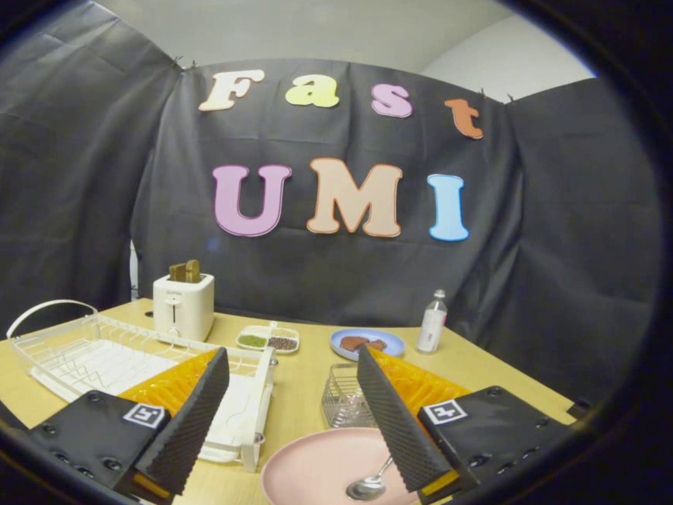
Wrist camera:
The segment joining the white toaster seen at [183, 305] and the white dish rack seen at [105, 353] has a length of 22cm.
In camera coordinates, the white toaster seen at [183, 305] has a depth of 45cm.
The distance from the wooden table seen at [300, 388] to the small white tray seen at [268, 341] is 22cm.
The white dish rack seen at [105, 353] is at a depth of 30cm.
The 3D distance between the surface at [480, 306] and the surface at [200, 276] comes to 116cm.
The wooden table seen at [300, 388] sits 41cm from the camera.
